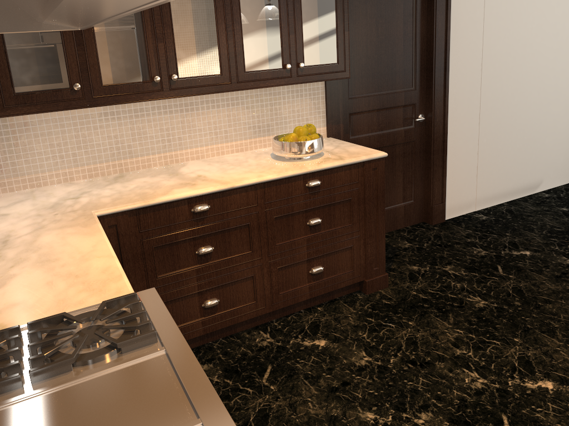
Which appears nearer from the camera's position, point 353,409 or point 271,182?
point 353,409

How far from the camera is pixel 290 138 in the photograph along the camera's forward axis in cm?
281

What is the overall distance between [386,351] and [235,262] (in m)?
0.92

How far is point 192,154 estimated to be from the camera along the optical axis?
3.02 meters

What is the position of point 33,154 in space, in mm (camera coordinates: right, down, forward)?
(-1341, -312, 2608)

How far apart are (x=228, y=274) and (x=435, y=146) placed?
2.18m

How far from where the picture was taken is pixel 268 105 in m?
3.17

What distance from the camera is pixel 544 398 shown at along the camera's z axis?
89.4 inches

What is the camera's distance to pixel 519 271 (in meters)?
3.35

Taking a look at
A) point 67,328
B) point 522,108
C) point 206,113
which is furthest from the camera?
point 522,108

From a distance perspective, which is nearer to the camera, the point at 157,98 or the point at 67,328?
the point at 67,328

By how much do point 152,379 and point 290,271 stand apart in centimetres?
179

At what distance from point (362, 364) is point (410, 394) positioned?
11.4 inches

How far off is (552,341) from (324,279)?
1.25 m

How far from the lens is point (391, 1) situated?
3502 millimetres

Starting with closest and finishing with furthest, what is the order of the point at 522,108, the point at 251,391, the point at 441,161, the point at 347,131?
1. the point at 251,391
2. the point at 347,131
3. the point at 441,161
4. the point at 522,108

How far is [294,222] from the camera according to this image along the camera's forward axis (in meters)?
2.81

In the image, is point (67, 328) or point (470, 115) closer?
point (67, 328)

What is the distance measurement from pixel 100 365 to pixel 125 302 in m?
0.26

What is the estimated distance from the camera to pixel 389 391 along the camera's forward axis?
2.37 metres

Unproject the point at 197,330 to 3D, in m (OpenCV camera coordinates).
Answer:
(-0.46, 0.63, 2.70)

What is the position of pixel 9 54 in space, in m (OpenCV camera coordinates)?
(-1.25, -0.72, 2.17)

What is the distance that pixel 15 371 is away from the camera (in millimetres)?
1161
